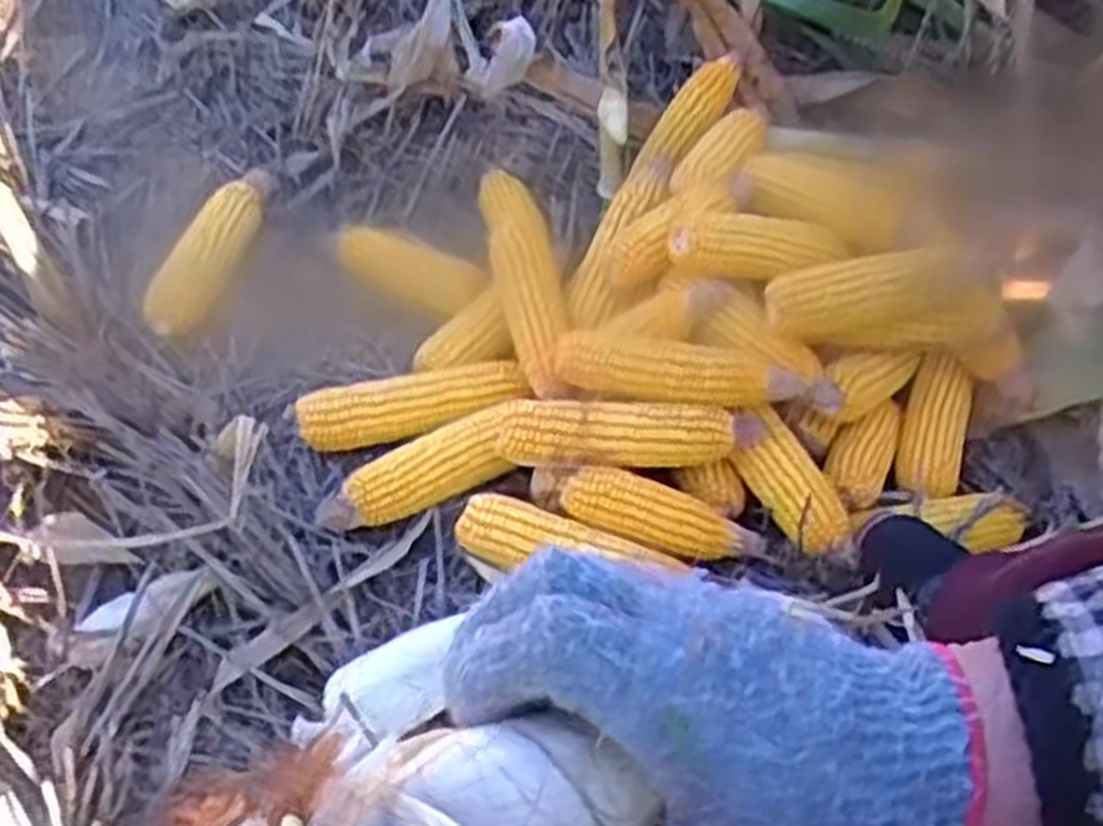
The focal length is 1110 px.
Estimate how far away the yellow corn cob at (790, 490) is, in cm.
94.1
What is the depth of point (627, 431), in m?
0.92
